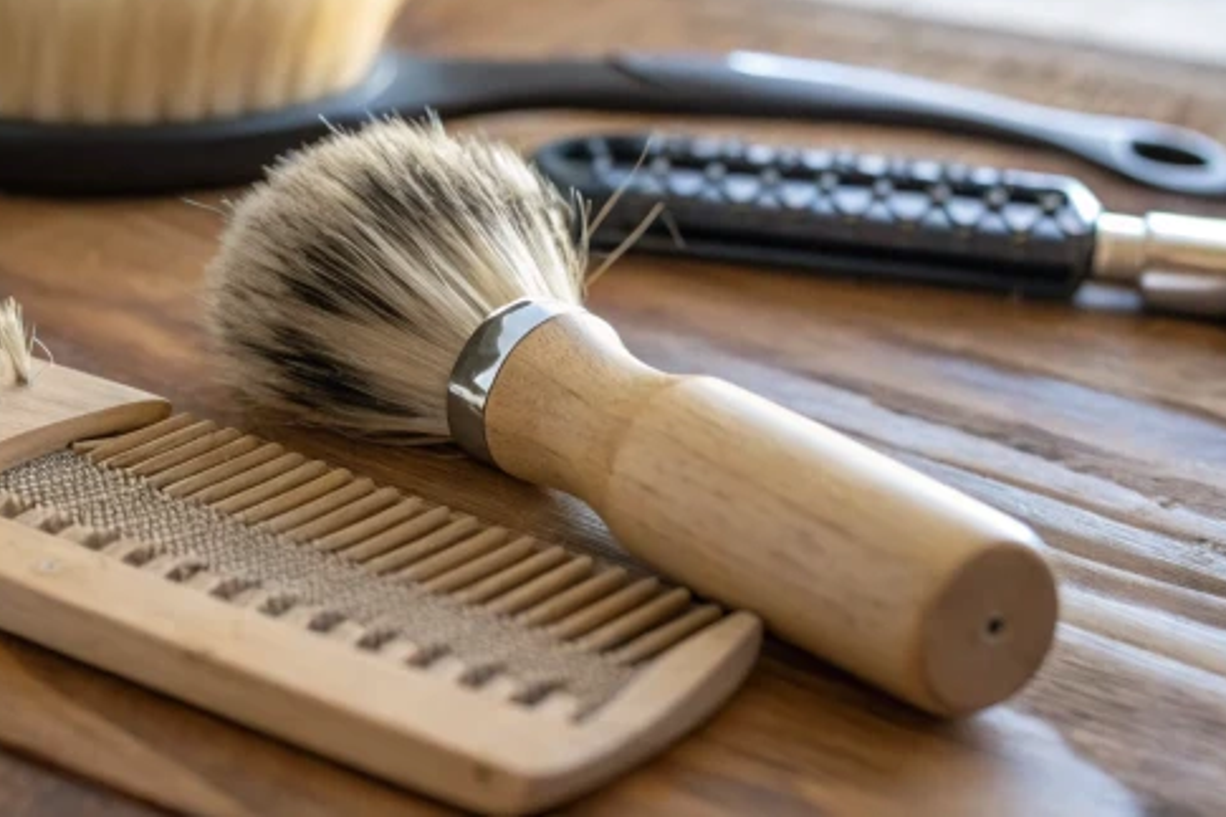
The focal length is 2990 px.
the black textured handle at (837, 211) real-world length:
7.6 centimetres
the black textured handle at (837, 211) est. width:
1.6 centimetres
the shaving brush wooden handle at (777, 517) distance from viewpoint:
30.0 centimetres
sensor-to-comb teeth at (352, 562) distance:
31.5 centimetres
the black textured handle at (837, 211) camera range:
40.4 centimetres
